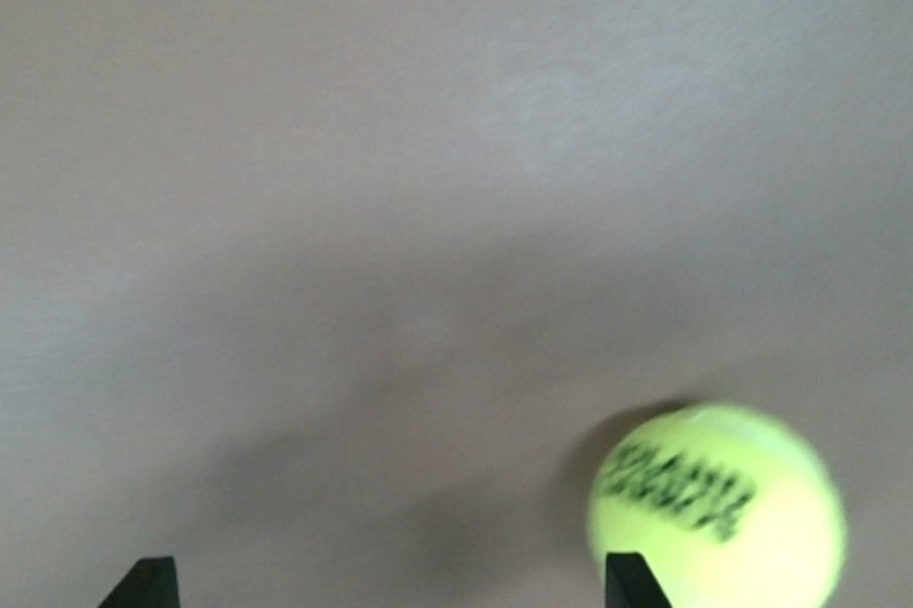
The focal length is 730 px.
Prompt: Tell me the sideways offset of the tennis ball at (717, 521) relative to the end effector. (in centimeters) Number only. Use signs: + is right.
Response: 8

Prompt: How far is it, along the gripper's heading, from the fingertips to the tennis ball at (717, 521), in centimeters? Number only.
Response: 2

